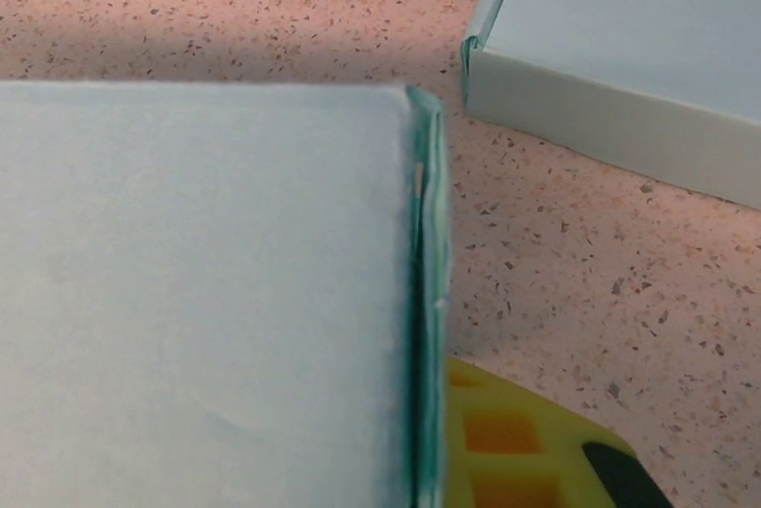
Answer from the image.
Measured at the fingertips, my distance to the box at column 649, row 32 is 124 mm.
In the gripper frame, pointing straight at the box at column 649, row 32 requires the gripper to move up.
